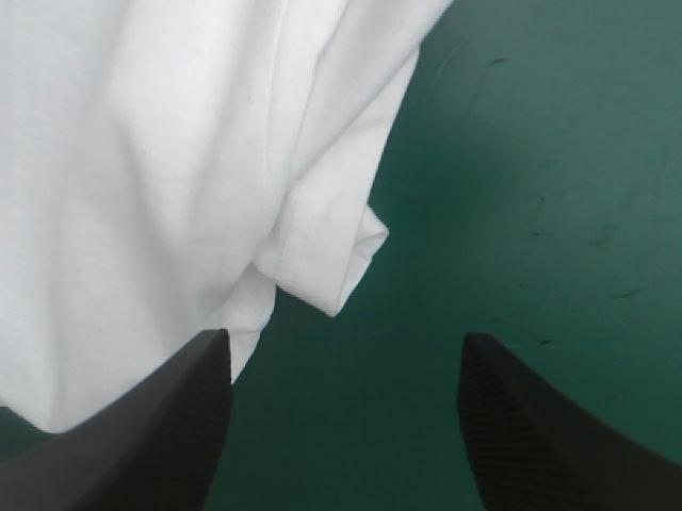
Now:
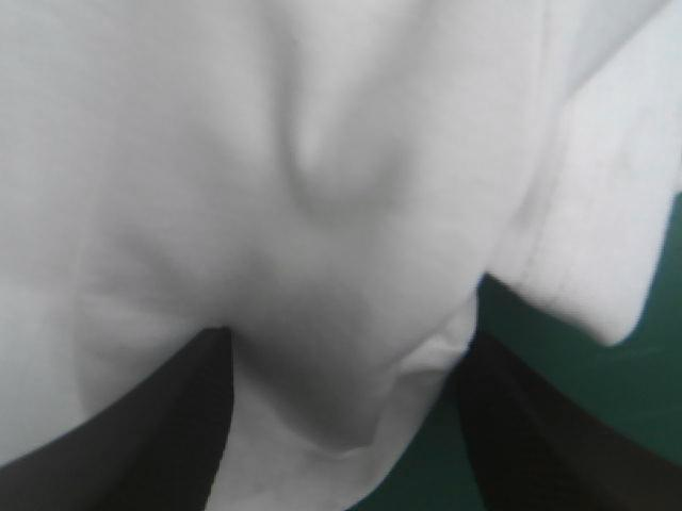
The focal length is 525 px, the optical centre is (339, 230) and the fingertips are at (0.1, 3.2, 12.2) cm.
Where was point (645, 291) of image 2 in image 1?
[341, 286]
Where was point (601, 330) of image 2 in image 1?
[321, 308]
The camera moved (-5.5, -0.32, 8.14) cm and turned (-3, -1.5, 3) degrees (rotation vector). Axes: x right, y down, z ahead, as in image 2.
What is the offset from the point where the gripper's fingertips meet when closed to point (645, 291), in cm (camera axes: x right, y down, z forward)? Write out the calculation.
Match in image 1: (341, 286)
Lens distortion: small
With the camera's turn undone = (341, 286) rotated by (3, 1.5, -3) degrees = (357, 258)
Parallax in x = 357 - 645 = -288 px
Pixels from centre = 357 - 339 = 18 px
Depth = (focal length * move right - pixels from centre * move ahead) / parallax = (525 * (-5.5) - 18 * 8.14) / (-288) = (-2887.5 - 146.52) / (-288) = -3034.02 / (-288) = 10.5 cm
Right of the camera = (x - centre x) * depth / focal length = (645 - 339) * 10.5 / 525 = 6.1 cm
Down from the camera = (y - centre y) * depth / focal length = (291 - 230) * 10.5 / 525 = 1.2 cm
Offset = (right, down, depth) - fingertips = (6.1, 1.2, 10.5) - (0.1, 3.2, 12.2) = (6.0, -2.0, -1.7) cm
Between the fingers? no
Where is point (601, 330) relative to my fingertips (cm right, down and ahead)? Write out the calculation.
Match in image 1: (321, 308)
Lens distortion: small
With the camera's turn undone = (321, 308) rotated by (3, 1.5, -3) degrees = (338, 281)
Parallax in x = 338 - 601 = -263 px
Pixels from centre = 338 - 339 = -1 px
Depth = (focal length * move right - pixels from centre * move ahead) / parallax = (525 * (-5.5) - (-1) * 8.14) / (-263) = (-2887.5 - (-8.14)) / (-263) = -2879.36 / (-263) = 10.9 cm
Right of the camera = (x - centre x) * depth / focal length = (601 - 339) * 10.9 / 525 = 5.4 cm
Down from the camera = (y - centre y) * depth / focal length = (330 - 230) * 10.9 / 525 = 2.1 cm
Offset = (right, down, depth) - fingertips = (5.4, 2.1, 10.9) - (0.1, 3.2, 12.2) = (5.3, -1.1, -1.3) cm
Between the fingers? no
